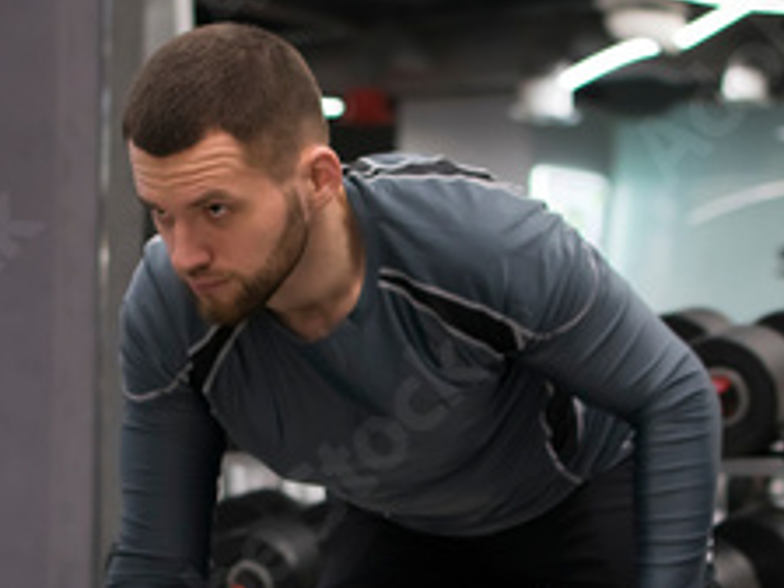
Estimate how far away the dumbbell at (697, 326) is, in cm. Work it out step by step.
Endpoints: (661, 316), (733, 326)
True size ≈ 13.2 cm
Size in pixels = √((733 - 661)² + (326 - 316)²) = 73 px
Focal length ≈ 2150 px
Distance from the camera = focal length × true size / size in pixels = 2150 × 13.2 / 73 = 388.8 cm
